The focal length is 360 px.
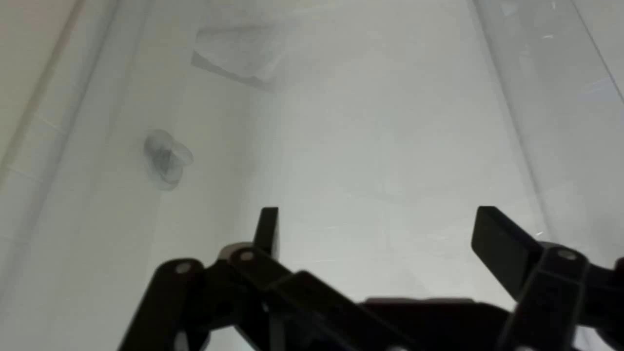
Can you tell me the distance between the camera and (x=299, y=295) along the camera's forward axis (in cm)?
8.9

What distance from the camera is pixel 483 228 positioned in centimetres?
15.4

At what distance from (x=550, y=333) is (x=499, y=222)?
7.3 centimetres

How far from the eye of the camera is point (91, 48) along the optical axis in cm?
69.7

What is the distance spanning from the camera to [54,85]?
0.64m

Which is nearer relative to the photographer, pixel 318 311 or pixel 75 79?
pixel 318 311

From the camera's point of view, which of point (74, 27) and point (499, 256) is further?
point (74, 27)

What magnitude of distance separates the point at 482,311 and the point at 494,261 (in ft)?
0.19

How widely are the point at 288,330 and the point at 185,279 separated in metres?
0.03

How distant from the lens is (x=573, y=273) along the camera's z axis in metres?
0.11

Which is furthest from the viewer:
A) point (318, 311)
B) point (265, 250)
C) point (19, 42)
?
point (19, 42)

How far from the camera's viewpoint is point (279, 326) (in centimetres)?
9.5

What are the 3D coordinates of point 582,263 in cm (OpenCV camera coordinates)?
(8.4, 2.7, 11.2)

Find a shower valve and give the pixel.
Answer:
(166, 158)

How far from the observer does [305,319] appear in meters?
0.08

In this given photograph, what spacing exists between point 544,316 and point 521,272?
0.164ft

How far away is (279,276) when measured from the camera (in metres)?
0.10

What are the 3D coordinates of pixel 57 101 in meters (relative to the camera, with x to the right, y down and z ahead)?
(-0.463, -0.138, 0.648)
